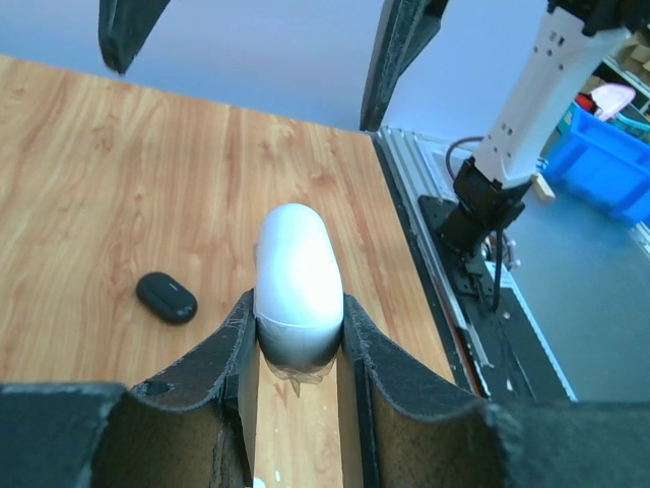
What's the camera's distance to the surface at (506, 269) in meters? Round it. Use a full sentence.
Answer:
From where the picture was taken, the surface at (506, 269) is about 0.68 meters away.
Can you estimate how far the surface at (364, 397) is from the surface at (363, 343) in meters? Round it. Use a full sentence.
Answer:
The real-world distance between the surface at (363, 343) and the surface at (364, 397) is approximately 0.02 meters.
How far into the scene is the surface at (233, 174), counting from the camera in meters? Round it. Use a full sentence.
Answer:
Looking through the camera, the surface at (233, 174) is about 0.62 meters away.
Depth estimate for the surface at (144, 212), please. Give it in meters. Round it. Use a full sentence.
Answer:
The surface at (144, 212) lies at roughly 0.51 meters from the camera.
